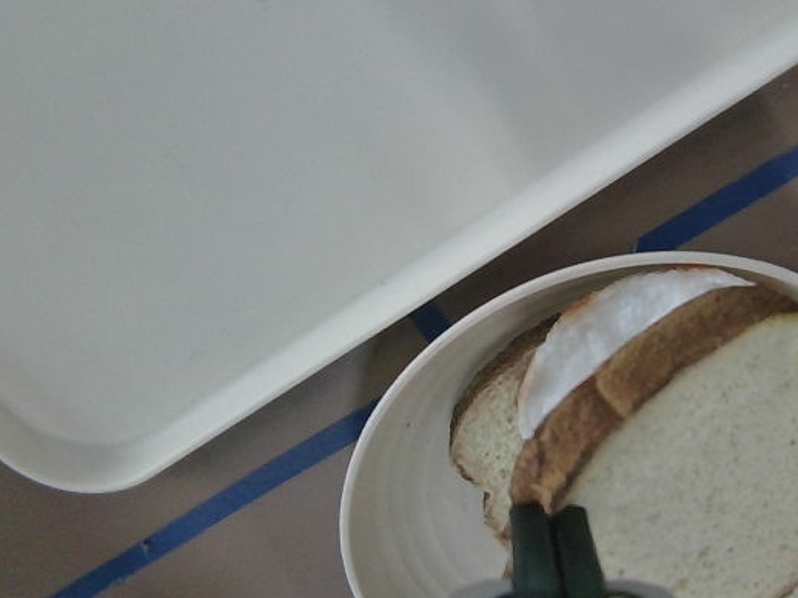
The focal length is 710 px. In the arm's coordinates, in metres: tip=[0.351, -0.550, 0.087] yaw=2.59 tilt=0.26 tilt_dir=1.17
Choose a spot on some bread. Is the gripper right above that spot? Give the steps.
Bread: pixel (687, 446)
Going straight down, the gripper lands at: (528, 428)
Gap right in the picture ≈ 0.037 m
Gap up in the picture ≈ 0.013 m, after correcting for the viewing angle (in raw pixels, the point is below the landing spot)
Picture right, in the arm's axes = (cos(yaw), sin(yaw)) = (cos(2.59), sin(2.59)) = (-0.852, 0.524)
Picture up, in the arm's axes = (-sin(yaw), cos(yaw)) = (-0.524, -0.852)
Move = gap right × picture right + gap up × picture up = 0.037 × (-0.852, 0.524) + 0.013 × (-0.524, -0.852) = (-0.038, 0.008) m
Target = tip + move = (0.351, -0.550) + (-0.038, 0.008) = (0.313, -0.542) m
Length of the move = √((-0.038)² + 0.008²) = 0.039 m
Lined up (within 0.02 m)? 0.039 ≥ 0.02, so no
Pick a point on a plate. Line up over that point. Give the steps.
Plate: pixel (418, 541)
Going straight down, the gripper lands at: (528, 428)
Gap right in the picture ≈ -0.038 m
Gap up in the picture ≈ -0.064 m
Picture right, in the arm's axes = (cos(yaw), sin(yaw)) = (cos(2.59), sin(2.59)) = (-0.852, 0.524)
Picture up, in the arm's axes = (-sin(yaw), cos(yaw)) = (-0.524, -0.852)
Move = gap right × picture right + gap up × picture up = -0.038 × (-0.852, 0.524) + (-0.064) × (-0.524, -0.852) = (0.066, 0.035) m
Target = tip + move = (0.351, -0.550) + (0.066, 0.035) = (0.417, -0.515) m
Length of the move = √(0.066² + 0.035²) = 0.075 m
Lined up to begin with (within 0.02 m)? 0.075 ≥ 0.02, so no
